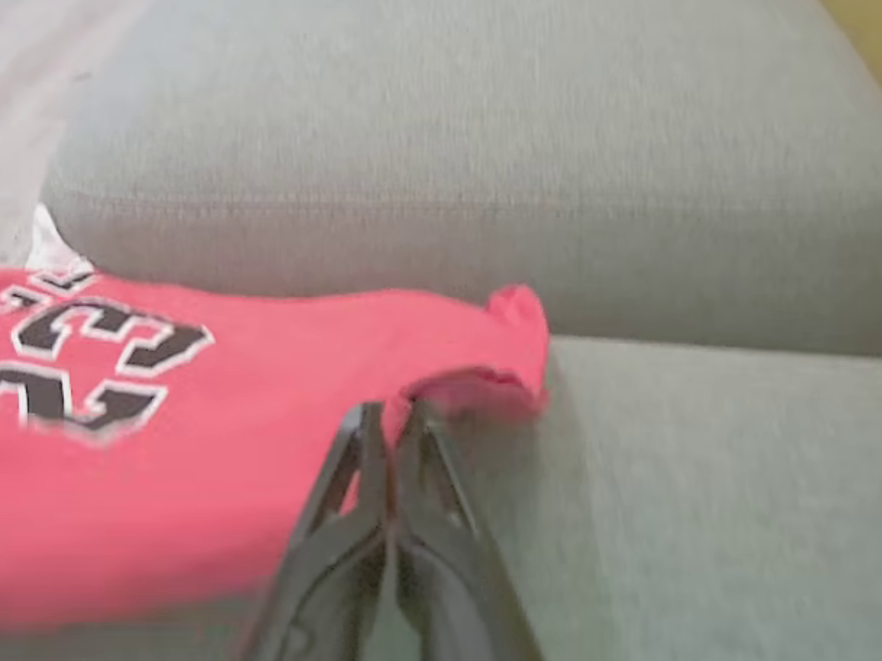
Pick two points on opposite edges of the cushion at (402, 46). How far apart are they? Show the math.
Real size ≈ 49.8 cm
Edges: (134, 27), (874, 82)
Size in pixels = √((874 − 134)² + (82 − 27)²) = 742 px
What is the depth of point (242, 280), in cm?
41.5
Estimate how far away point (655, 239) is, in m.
0.38
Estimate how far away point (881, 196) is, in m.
0.39
